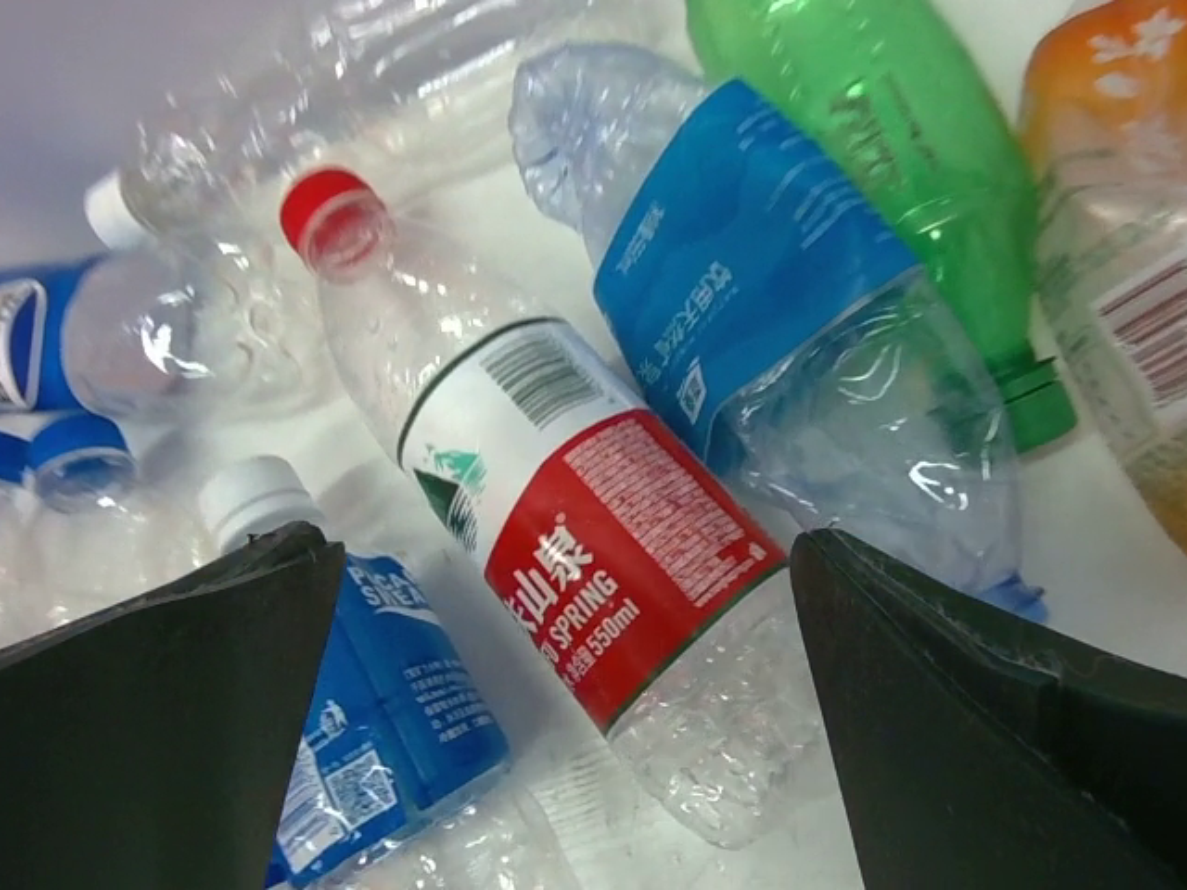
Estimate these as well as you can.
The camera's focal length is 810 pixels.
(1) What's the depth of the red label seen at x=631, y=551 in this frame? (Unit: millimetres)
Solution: The red label seen at x=631, y=551 sits 178 millimetres from the camera.
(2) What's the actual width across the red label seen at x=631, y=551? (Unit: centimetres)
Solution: The red label seen at x=631, y=551 is approximately 5.6 centimetres in width.
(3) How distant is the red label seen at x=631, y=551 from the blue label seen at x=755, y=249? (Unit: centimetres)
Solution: The vector from the blue label seen at x=755, y=249 to the red label seen at x=631, y=551 has a length of 7.8 centimetres.
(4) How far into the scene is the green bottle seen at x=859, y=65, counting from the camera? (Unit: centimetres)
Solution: In camera coordinates, the green bottle seen at x=859, y=65 has a depth of 18.8 centimetres.
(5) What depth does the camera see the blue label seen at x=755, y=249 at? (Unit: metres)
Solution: The camera sees the blue label seen at x=755, y=249 at a depth of 0.191 metres.
